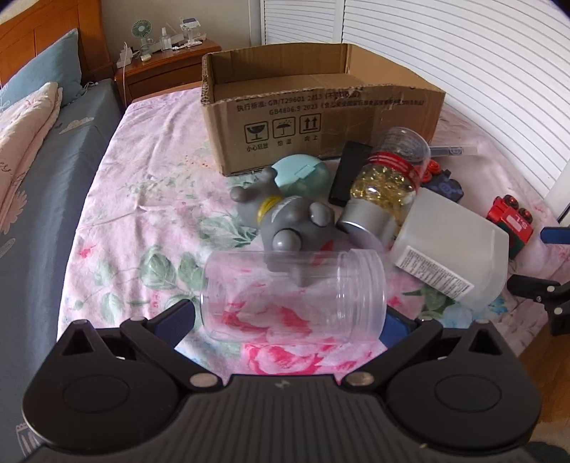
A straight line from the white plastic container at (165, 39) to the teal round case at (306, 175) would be one hundred twenty-eight centimetres long.
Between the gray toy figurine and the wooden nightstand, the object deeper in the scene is the wooden nightstand.
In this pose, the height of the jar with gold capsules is six centimetres.
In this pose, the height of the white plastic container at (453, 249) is four centimetres.
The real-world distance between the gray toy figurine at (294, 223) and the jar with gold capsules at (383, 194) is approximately six centimetres.
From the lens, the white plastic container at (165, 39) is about ninety-one centimetres away.
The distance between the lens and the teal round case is twenty-one centimetres.
